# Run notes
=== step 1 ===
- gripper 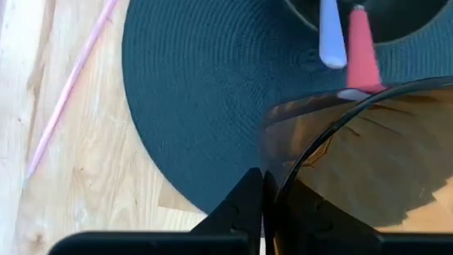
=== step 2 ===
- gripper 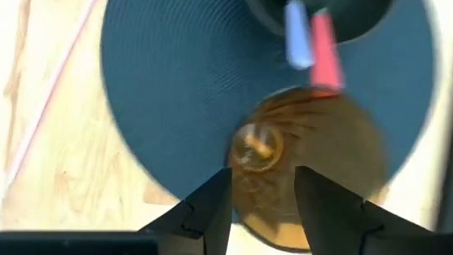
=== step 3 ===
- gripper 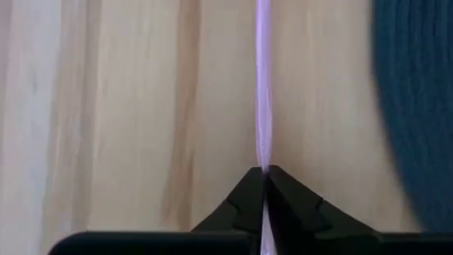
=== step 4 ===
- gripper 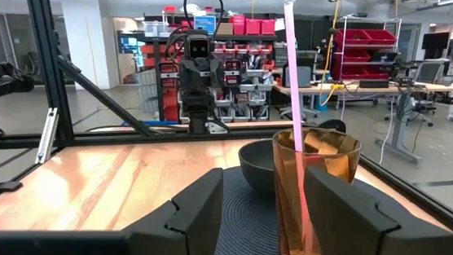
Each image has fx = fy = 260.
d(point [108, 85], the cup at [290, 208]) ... 568.5 cm
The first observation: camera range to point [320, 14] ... 19.3 cm
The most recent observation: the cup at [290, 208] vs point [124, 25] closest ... the cup at [290, 208]
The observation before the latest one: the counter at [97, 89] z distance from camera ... 10.2 cm
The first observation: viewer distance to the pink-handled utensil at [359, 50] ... 16.5 cm
